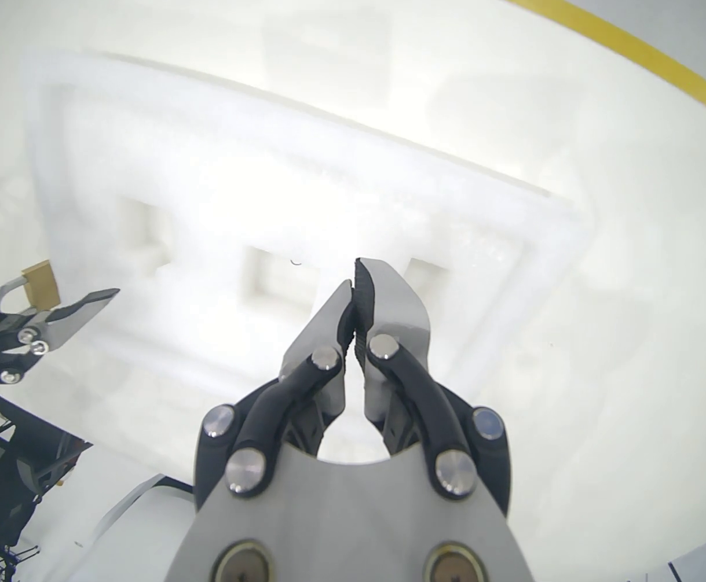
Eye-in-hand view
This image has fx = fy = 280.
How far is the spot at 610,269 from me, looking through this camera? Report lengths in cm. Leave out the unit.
16.8
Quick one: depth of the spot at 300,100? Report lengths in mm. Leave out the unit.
150
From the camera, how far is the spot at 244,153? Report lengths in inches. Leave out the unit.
5.6
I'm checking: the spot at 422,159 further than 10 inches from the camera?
No
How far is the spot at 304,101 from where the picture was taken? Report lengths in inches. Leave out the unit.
5.9
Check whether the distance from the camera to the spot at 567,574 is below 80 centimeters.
Yes
